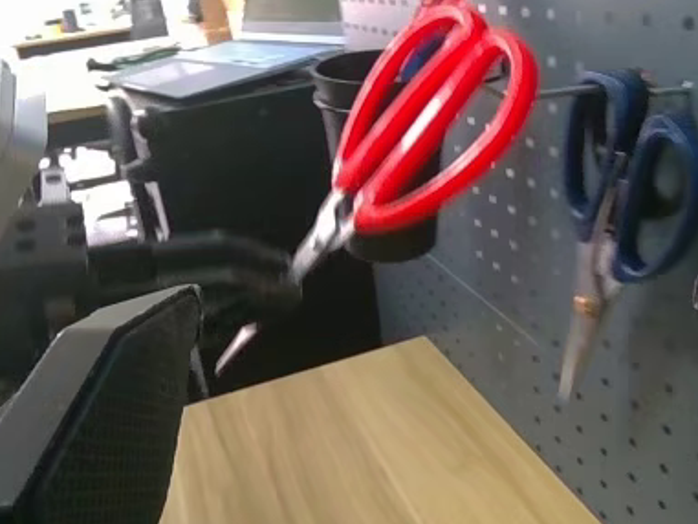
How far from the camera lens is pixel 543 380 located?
1.513ft

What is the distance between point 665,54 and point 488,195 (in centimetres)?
19.5

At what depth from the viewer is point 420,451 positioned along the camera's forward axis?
1.707ft

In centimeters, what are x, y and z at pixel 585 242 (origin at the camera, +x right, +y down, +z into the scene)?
(11.0, -0.9, 33.1)

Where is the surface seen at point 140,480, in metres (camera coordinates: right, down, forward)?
(-0.023, 0.024, 0.082)

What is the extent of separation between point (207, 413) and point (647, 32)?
0.458 m

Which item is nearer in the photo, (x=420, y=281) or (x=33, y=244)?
(x=33, y=244)

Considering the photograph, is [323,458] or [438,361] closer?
[323,458]

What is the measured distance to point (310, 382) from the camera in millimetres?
631

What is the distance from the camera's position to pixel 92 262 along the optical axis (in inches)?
9.88

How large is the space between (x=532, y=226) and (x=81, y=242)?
263 millimetres

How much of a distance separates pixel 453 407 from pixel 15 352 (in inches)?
15.16

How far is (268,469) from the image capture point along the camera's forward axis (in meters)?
0.533

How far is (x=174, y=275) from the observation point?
24.7 centimetres

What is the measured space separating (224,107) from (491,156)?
1.863ft

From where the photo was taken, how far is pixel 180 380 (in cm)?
9.9

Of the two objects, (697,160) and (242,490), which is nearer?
(697,160)

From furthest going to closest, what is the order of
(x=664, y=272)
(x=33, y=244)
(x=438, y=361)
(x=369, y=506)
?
(x=438, y=361), (x=369, y=506), (x=664, y=272), (x=33, y=244)

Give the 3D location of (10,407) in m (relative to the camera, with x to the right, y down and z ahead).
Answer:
(-0.033, 0.014, 0.072)

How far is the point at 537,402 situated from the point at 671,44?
26.6 centimetres

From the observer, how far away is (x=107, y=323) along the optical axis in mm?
86

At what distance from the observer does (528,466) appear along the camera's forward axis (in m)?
0.488

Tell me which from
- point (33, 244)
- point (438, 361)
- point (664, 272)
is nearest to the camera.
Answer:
point (33, 244)
